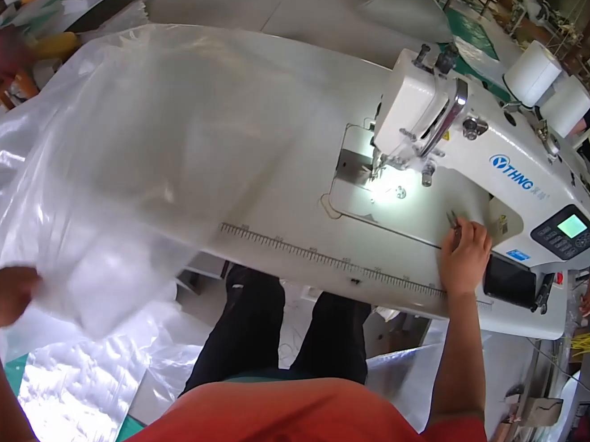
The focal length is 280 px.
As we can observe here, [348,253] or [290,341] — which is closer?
[348,253]

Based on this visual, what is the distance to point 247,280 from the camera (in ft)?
1.803

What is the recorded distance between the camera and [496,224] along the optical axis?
0.399 m

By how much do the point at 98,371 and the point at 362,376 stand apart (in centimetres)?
96.8

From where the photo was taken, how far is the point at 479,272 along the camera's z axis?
357 mm

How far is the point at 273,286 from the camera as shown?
0.574 meters

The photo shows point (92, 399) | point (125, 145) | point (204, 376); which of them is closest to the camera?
point (125, 145)

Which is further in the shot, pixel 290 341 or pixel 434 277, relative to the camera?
pixel 290 341

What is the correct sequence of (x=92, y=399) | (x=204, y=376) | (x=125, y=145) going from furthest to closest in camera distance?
(x=92, y=399) > (x=204, y=376) > (x=125, y=145)

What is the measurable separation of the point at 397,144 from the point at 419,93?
8.4 cm

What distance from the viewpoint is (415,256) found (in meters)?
0.397

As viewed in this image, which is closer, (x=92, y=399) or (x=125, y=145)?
(x=125, y=145)

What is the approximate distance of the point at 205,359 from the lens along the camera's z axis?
48.0cm

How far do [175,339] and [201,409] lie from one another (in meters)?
0.742

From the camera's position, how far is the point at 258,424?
209 millimetres

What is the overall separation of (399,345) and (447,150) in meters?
0.879

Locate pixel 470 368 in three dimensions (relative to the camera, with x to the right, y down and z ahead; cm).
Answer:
(25.2, 20.5, 28.6)

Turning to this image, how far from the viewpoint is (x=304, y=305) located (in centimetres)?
100.2

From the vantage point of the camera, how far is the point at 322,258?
38.1 cm

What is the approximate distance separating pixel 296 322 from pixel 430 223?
2.375 feet

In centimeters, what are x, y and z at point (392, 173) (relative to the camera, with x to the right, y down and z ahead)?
(16.8, -8.0, 44.6)

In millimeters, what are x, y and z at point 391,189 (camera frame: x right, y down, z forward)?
(159, -52, 433)

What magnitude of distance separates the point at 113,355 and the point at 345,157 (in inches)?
41.84
